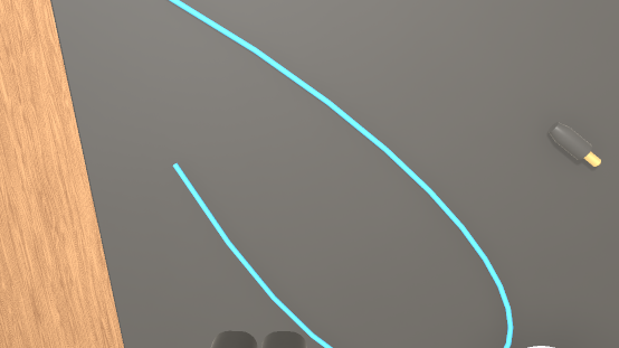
is pixel (457, 251) on the gripper's right side
Yes or no?
Answer:
yes
how about pixel (305, 158), up or down from the gripper's centerline in the gripper cam?
Answer:
I'd say up.
Please estimate how far pixel (305, 158) lies ahead of the gripper tips along its pointing axis.
Answer:
Approximately 0.222 meters.
what sideways move puts the gripper in line with pixel (305, 158)?
Answer:
Something like 0.009 meters right.
Teleop check — nudging the hand 0.1 meters forward, would it still be short of pixel (457, 251)? Yes or no?
Answer:
yes
